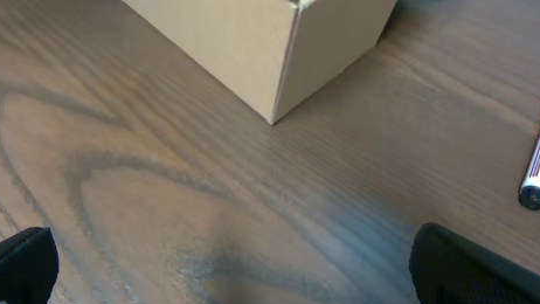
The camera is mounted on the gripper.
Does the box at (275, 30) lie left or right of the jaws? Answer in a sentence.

Aligning the TCP with the box requires a shift to the right.

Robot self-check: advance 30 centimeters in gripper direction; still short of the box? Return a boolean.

False

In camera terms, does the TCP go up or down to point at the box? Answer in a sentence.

From the wrist cam's viewpoint, getting the tool on the box means going up.

